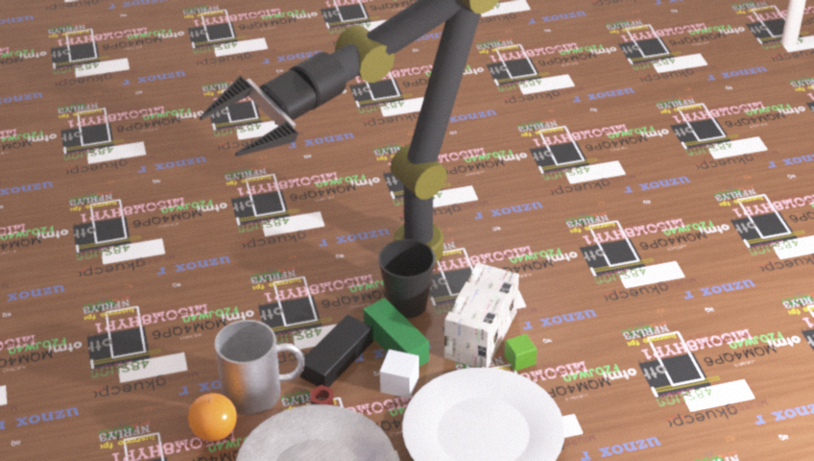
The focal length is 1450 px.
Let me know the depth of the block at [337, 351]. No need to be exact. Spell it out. Seven feet
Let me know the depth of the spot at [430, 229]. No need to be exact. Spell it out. Seven feet
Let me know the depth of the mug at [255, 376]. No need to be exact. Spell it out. Six feet
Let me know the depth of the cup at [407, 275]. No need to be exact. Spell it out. Seven feet
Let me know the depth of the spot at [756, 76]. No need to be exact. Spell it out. Nine feet
